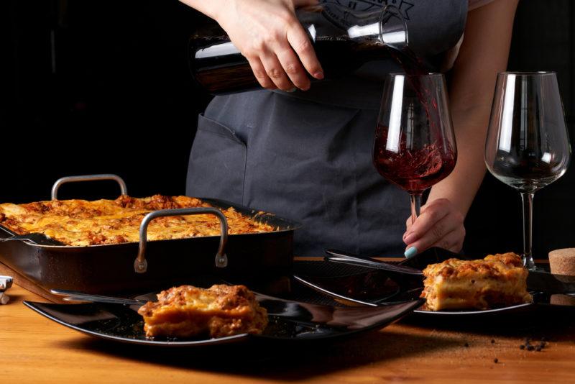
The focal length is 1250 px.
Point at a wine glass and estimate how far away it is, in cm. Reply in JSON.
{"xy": [527, 138], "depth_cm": 128.1}
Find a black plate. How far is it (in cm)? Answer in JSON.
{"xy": [277, 328], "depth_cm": 111.7}
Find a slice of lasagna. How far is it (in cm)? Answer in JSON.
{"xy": [204, 312], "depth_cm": 108.3}
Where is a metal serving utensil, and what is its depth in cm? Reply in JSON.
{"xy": [369, 263], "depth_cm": 129.1}
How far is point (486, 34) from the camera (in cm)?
169.1
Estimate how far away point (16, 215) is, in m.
1.563
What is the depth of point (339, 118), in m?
1.703
